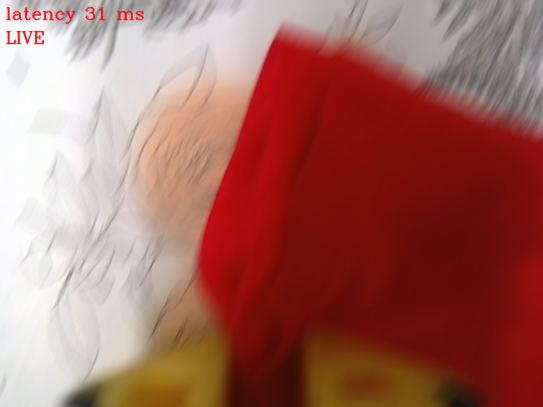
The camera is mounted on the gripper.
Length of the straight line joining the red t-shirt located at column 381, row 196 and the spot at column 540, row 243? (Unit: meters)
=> 0.047m
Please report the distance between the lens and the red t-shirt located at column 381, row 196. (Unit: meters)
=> 0.091m
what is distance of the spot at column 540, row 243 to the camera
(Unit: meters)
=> 0.100m
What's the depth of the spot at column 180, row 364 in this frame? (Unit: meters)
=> 0.072m
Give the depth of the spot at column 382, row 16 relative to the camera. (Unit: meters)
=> 0.090m
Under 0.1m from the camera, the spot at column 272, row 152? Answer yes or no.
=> yes
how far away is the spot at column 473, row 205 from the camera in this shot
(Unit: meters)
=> 0.094m
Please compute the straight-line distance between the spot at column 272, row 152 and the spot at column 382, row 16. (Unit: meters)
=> 0.043m
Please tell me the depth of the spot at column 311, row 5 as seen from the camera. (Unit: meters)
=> 0.087m
